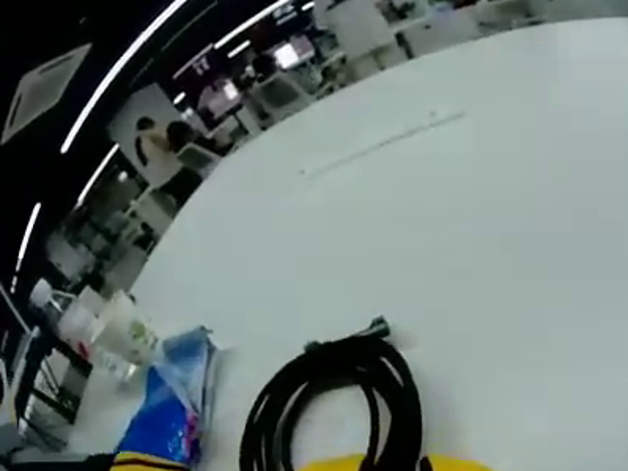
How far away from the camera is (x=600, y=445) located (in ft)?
0.239

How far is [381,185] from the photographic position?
12.93 inches

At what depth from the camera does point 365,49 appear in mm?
2374

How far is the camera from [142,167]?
303.1 cm

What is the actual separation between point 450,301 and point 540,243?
6.8 centimetres

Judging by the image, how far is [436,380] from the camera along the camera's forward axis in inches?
5.66

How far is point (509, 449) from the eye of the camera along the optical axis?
0.320 ft

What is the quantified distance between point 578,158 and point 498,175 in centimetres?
7.2

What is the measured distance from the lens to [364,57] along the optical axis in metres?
2.475

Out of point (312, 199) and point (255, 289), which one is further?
point (312, 199)

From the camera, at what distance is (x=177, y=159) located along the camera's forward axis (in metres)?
2.907

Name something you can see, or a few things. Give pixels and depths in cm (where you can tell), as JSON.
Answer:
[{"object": "bag", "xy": [173, 410], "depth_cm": 21.9}, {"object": "cable", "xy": [332, 410]}]

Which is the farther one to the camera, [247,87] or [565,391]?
[247,87]

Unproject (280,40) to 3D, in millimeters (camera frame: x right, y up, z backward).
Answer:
(-426, 1954, -2919)

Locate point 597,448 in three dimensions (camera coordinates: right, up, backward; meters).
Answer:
(0.107, -0.079, -0.073)

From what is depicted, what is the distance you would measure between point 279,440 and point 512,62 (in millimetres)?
633

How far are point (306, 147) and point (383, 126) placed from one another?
0.592 feet

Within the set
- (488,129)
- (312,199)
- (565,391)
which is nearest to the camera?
(565,391)
